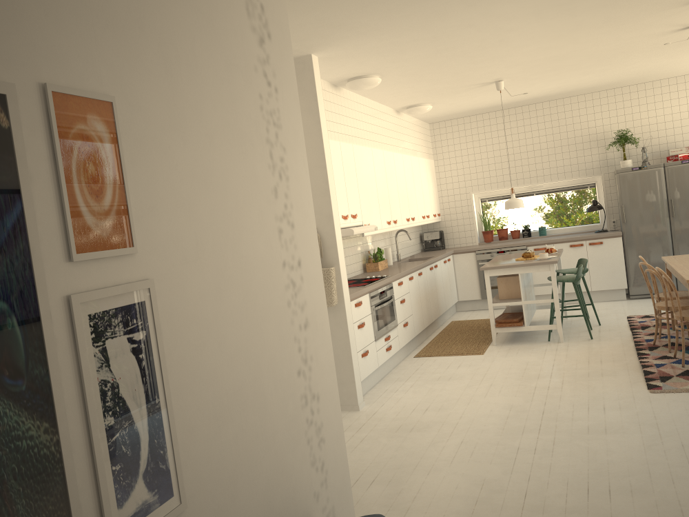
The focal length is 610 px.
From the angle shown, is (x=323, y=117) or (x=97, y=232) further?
(x=323, y=117)

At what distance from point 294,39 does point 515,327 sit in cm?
385

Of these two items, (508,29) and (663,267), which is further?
(663,267)

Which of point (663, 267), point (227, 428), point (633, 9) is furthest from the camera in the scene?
point (663, 267)

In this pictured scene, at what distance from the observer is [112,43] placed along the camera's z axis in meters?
1.13

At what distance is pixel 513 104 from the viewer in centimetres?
873

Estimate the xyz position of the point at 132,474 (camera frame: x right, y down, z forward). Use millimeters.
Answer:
(-365, 372, 1056)

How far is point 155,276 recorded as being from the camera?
1.17 m

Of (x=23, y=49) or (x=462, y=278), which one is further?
(x=462, y=278)

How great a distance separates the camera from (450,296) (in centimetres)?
864

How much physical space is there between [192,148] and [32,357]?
0.59 meters

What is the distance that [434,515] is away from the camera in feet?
10.2

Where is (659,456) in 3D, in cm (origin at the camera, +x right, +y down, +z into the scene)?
(177, 111, 345)

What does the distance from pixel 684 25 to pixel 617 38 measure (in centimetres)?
57

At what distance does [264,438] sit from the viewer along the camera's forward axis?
1.48m

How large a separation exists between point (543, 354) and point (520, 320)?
68 centimetres

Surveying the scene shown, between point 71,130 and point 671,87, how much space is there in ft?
29.5

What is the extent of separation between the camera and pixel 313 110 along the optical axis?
4883 millimetres

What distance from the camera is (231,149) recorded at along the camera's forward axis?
1.47 metres

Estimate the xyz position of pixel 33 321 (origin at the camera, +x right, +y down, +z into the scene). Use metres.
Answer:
(-0.46, 0.09, 0.90)

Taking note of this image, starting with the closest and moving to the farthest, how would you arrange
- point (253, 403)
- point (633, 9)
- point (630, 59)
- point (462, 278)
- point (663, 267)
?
point (253, 403) → point (633, 9) → point (630, 59) → point (663, 267) → point (462, 278)

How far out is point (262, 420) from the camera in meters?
1.47

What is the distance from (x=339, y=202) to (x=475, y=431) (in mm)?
2515
